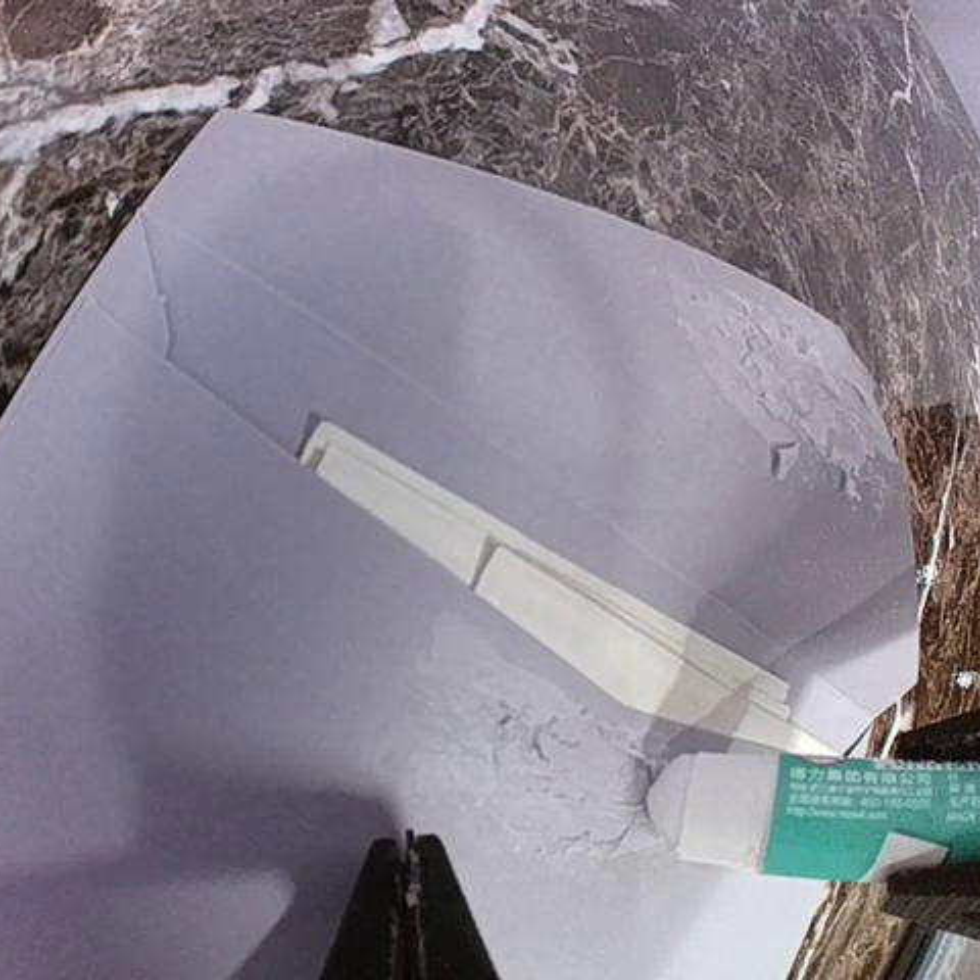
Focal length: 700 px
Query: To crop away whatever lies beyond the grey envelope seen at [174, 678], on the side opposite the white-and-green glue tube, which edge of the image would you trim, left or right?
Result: left
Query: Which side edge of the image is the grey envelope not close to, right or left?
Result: right
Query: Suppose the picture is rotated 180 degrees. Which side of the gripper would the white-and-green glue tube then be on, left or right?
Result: left
